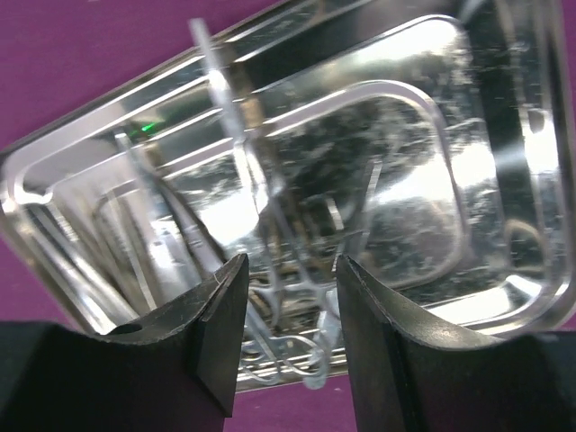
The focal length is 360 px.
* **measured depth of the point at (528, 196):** 13.6 centimetres
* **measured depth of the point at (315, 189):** 15.0 centimetres
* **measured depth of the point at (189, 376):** 6.8 centimetres
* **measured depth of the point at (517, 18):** 11.1 centimetres
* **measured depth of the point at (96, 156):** 15.9 centimetres
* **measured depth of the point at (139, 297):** 19.0 centimetres
